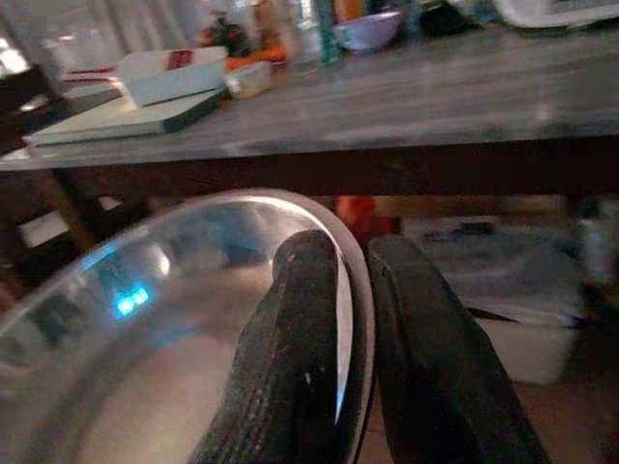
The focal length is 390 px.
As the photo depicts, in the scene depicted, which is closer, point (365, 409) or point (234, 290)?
point (365, 409)

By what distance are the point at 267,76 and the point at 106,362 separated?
66.0cm

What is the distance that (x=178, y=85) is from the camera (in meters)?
0.739

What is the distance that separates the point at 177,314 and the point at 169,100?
2.234ft

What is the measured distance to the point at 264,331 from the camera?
65 mm

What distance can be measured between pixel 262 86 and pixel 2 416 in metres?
0.671

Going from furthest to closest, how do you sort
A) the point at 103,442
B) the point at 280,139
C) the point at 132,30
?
the point at 132,30 → the point at 280,139 → the point at 103,442

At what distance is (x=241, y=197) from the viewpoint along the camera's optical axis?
0.524ft

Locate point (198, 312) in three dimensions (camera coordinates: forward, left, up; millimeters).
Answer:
(175, 50, -38)

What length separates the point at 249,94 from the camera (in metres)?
0.732

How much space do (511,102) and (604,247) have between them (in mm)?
630

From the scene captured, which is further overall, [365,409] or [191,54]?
[191,54]

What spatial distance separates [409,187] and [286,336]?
430 millimetres

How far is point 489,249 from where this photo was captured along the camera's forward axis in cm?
91.3

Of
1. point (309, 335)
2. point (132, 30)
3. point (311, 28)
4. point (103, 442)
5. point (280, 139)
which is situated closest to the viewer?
point (309, 335)

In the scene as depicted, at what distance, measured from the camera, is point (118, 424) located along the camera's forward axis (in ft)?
0.496

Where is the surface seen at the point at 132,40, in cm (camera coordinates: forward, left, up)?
(122.0, 56.2, 59.0)

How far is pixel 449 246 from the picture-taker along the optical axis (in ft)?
3.140

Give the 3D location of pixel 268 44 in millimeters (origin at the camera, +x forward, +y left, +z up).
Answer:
(1025, 111, 482)

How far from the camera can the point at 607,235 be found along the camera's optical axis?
0.852m

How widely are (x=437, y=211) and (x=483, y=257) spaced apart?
6.66 inches

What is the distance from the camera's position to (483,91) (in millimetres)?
479

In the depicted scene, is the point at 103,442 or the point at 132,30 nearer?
the point at 103,442
